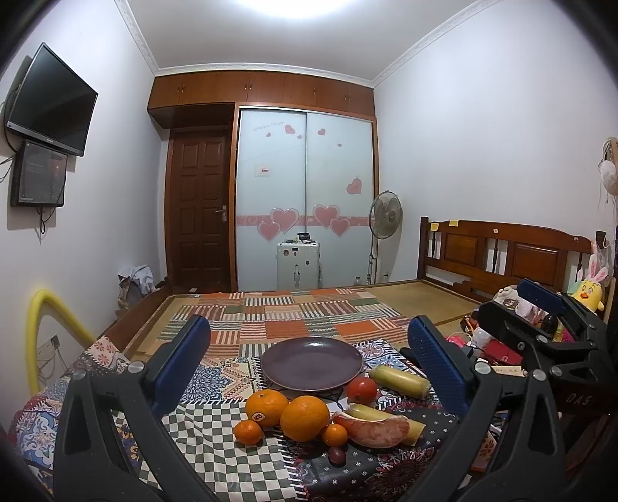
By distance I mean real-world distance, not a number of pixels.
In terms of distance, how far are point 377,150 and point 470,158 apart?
1.309 meters

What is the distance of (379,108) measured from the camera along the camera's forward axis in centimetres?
228.1

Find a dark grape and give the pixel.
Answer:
[337, 455]

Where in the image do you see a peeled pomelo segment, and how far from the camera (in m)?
(372, 429), 0.218 m

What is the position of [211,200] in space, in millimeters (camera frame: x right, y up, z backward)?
(-1184, 587, -2652)

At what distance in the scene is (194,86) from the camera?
6.074 ft

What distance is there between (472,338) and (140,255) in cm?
269.8

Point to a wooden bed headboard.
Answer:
[535,262]

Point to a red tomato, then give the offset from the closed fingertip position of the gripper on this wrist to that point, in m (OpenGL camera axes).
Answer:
[361, 390], offset (0.078, -0.179, -0.177)

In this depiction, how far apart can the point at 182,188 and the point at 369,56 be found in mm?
2614

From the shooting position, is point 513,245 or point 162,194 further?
point 162,194

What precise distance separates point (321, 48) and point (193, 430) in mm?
2695

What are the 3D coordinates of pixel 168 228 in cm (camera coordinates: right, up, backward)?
(-173.9, 24.8, -255.2)

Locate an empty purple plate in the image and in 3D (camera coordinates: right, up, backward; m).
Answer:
(312, 363), at (0.005, -0.225, -0.428)

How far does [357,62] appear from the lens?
75.96 inches

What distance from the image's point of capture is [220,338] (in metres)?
0.872

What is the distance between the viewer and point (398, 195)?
214.2 cm

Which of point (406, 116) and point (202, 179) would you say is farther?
point (202, 179)

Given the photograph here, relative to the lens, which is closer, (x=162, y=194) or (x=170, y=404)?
(x=170, y=404)

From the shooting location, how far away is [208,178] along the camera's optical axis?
2613 mm

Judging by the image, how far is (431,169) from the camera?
1667mm

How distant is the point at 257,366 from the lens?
0.431 m
